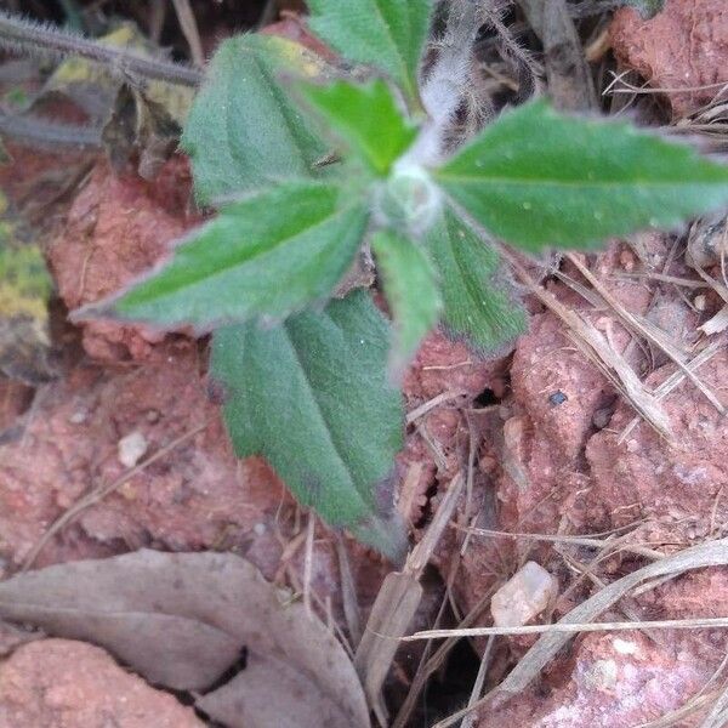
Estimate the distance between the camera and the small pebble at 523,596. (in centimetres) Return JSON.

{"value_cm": 22.2}

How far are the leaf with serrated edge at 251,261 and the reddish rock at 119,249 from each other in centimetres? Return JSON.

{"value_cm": 7.3}

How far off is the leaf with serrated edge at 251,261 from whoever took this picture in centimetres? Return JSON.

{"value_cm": 18.5}

